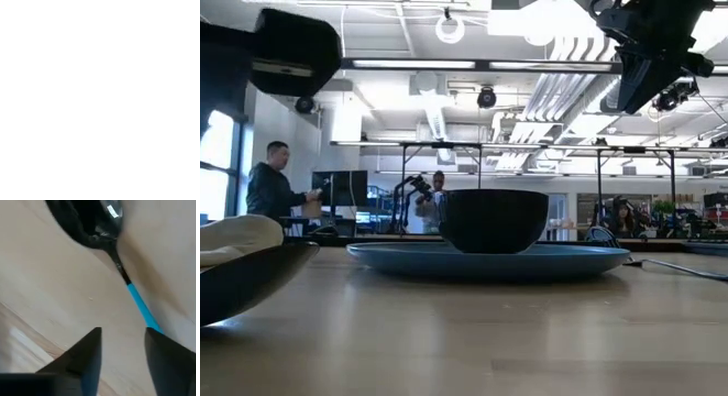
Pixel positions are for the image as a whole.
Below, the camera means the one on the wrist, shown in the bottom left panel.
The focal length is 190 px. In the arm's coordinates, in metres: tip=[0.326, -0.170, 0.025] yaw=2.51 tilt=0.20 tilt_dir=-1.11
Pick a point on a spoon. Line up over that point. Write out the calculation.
Spoon: pixel (107, 234)
Where the gripper would land: (131, 319)
Gap right in the image ≈ -0.016 m
Gap up in the image ≈ 0.059 m
Image right, in the arm's axes = (cos(yaw), sin(yaw)) = (cos(2.51), sin(2.51)) = (-0.807, 0.590)
Image up, in the arm's axes = (-sin(yaw), cos(yaw)) = (-0.590, -0.807)
Move = gap right × image right + gap up × image up = -0.016 × (-0.807, 0.590) + 0.059 × (-0.590, -0.807) = (-0.022, -0.057) m
New position = tip + move = (0.326, -0.170) + (-0.022, -0.057) = (0.304, -0.227) m
Distance to move = √((-0.022)² + (-0.057)²) = 0.061 m
Lined up before the move (within 0.02 m)? 0.061 ≥ 0.02, so no
